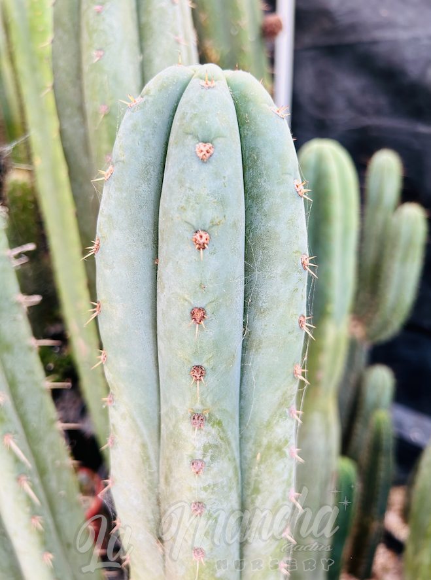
(1) Compute the norm of the vector from the blue-green columnar cactus near [202, 324] to pixel [244, 482]. Answer in millimeters.
Solution: 89 mm
(2) What depth would a depth sensor at the camera report for the blue-green columnar cactus near [202, 324], in millimeters?
Solution: 248 mm
(3) Depth of pixel [244, 482] from the viewer, in millimeters?
Solution: 286 mm
